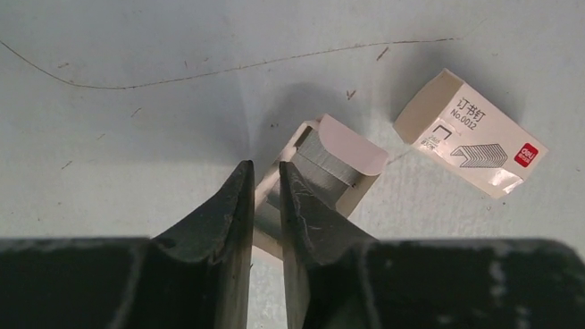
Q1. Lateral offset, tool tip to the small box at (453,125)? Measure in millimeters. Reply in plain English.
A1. The arm's lateral step to align the jaws with the small box at (453,125) is 69mm right.

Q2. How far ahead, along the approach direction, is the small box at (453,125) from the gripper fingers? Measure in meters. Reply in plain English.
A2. Counting only the direction the gripper points, the small box at (453,125) is ahead of the jaw tips by 0.007m.

